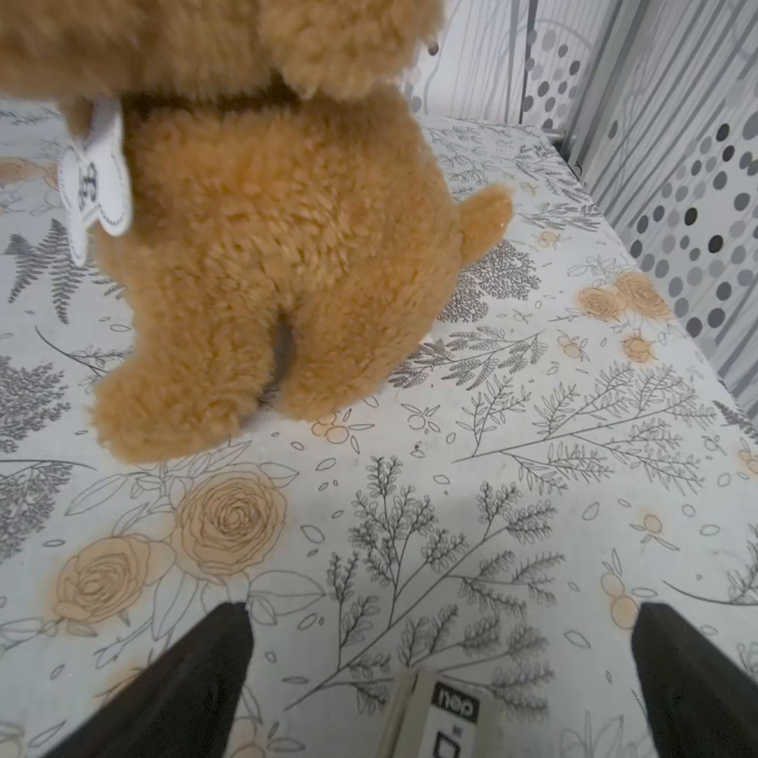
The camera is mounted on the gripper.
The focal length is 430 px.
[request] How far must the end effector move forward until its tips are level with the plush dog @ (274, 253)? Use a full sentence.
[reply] In the pointing direction, the distance still to close between the jaws and the plush dog @ (274, 253) is 8.2 cm.
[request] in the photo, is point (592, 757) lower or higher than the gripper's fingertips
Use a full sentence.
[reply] In the photo, point (592, 757) appears lower than the gripper's fingertips.
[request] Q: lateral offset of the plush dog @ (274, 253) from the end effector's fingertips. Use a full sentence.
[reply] The side-to-side move that centers the gripper on the plush dog @ (274, 253) is 5.7 cm left.
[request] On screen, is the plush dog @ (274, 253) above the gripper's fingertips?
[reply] Yes.
